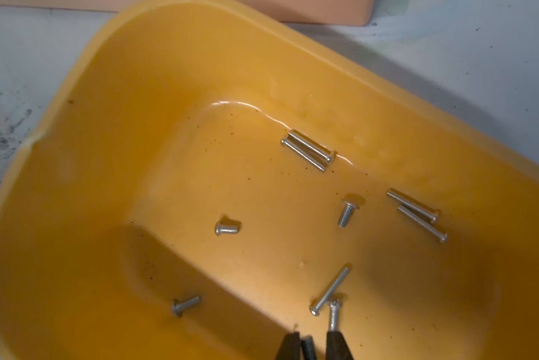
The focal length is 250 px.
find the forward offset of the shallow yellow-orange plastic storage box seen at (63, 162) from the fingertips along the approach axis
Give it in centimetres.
around 4.6 centimetres
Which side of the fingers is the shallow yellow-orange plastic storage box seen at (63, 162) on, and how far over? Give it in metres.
left: 0.113 metres
